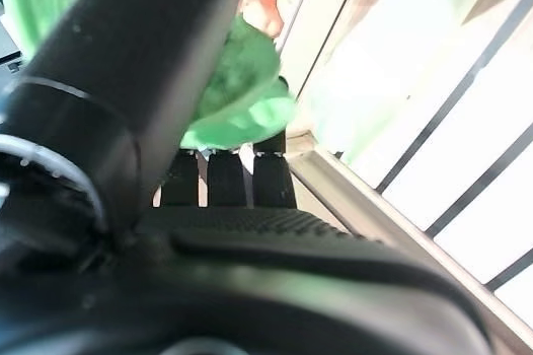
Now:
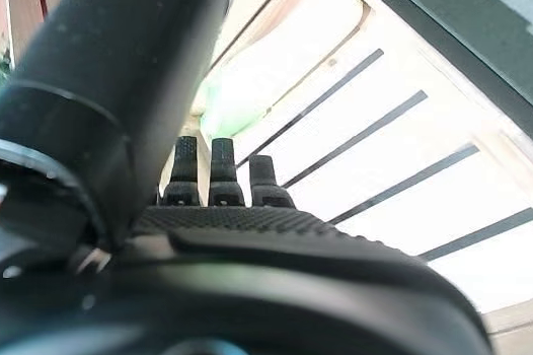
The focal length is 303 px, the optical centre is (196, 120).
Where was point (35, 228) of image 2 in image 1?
on the gripper
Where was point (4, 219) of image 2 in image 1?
on the gripper
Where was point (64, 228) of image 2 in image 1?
on the gripper
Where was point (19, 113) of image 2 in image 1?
on the gripper
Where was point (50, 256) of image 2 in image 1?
on the gripper
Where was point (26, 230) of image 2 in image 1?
on the gripper
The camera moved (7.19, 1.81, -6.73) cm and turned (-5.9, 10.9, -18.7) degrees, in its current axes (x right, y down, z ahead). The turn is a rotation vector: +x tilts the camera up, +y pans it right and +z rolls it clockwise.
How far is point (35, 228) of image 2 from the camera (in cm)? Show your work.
Same point in image 1: it moves with the camera, so can't triangulate
Estimated depth: about 5.1 cm
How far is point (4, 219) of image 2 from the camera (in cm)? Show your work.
Same point in image 1: it moves with the camera, so can't triangulate
Estimated depth: about 5.1 cm
